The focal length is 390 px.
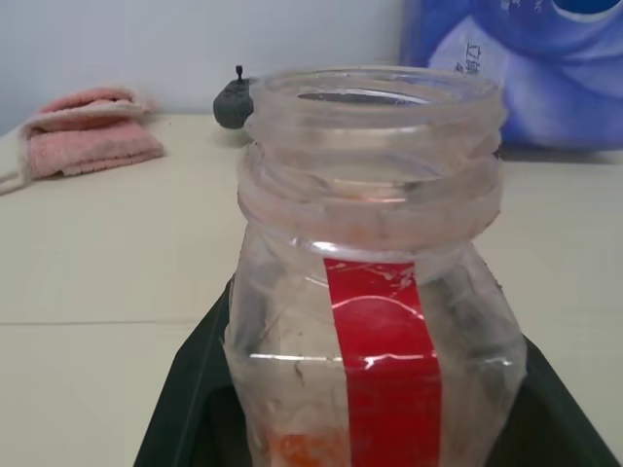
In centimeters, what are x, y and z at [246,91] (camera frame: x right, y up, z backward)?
(-7.2, 15.7, -42.1)

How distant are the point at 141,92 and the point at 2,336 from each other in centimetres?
39.3

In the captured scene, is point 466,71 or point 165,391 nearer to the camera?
point 165,391

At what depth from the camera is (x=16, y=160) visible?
1.188ft

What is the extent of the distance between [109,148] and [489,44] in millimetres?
394

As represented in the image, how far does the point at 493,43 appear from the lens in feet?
1.225

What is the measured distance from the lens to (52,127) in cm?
42.0

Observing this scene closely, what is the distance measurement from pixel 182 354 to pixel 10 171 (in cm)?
39.7

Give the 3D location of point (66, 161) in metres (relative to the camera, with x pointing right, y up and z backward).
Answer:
(-0.238, 0.072, -0.369)

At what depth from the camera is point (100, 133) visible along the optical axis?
41.4 cm

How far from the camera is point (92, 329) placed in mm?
215

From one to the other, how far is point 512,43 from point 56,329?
0.446 meters

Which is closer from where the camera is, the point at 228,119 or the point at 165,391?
the point at 165,391

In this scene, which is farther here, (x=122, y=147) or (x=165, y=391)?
(x=122, y=147)

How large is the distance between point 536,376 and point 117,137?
0.442 meters

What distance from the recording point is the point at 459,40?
374mm

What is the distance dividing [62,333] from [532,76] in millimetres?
449

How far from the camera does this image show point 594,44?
1.221ft

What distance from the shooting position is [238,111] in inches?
15.97

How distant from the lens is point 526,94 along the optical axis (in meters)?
0.383

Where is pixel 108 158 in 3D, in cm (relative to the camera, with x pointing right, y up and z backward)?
(-20.8, 7.9, -39.1)
